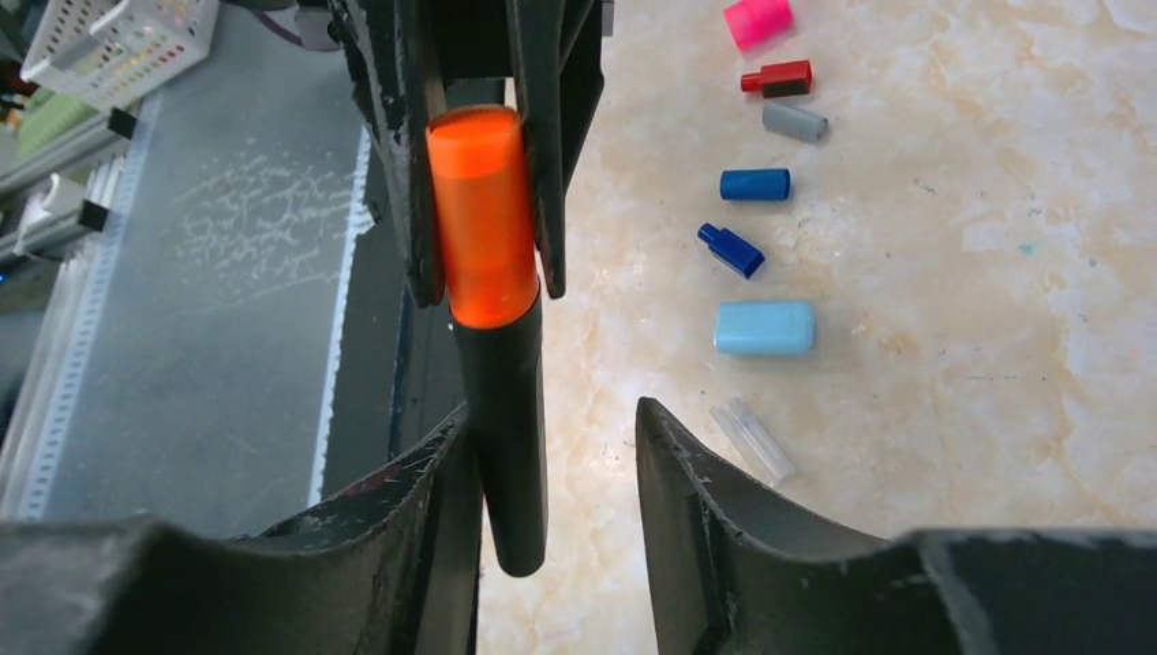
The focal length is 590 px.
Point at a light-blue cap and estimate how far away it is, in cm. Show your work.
Location: (764, 326)
Opposite edges: (715, 328), (813, 328)
Size in the image = 813 − 715 = 98 px
Real size ≈ 4.1 cm
Depth = focal length × real size ÷ size in the image = 590 × 4.1 ÷ 98 = 24.7 cm
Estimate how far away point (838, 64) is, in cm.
29.3
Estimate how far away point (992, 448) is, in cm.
21.8
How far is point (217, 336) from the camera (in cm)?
47.0
